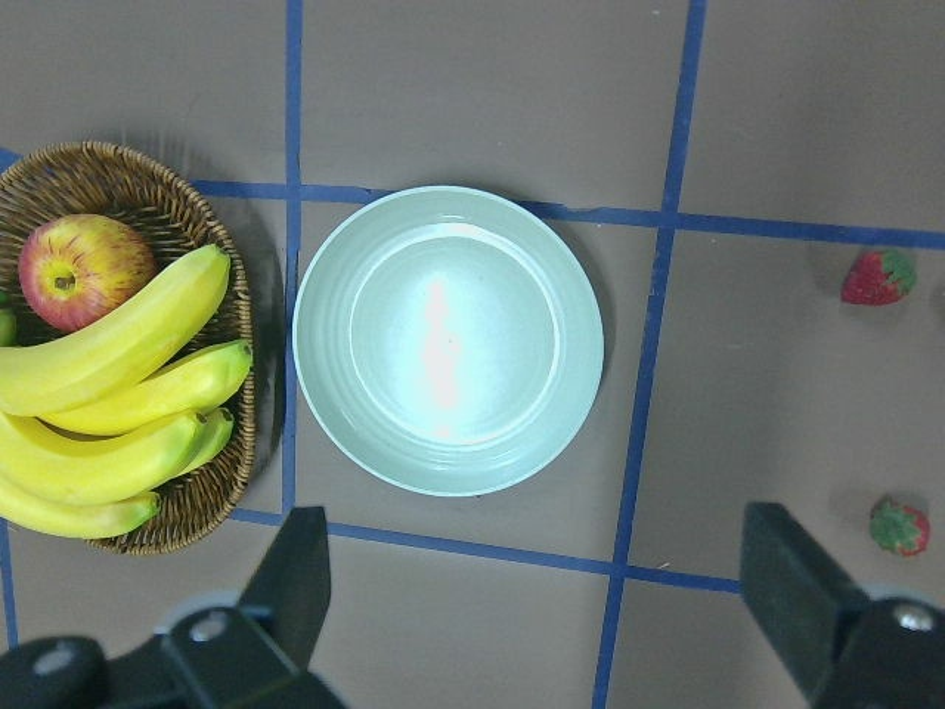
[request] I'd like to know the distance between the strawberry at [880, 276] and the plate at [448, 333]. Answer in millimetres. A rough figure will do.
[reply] Around 251 mm
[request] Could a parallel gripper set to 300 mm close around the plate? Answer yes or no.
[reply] Yes
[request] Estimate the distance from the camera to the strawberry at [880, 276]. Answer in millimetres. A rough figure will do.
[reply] Around 376 mm
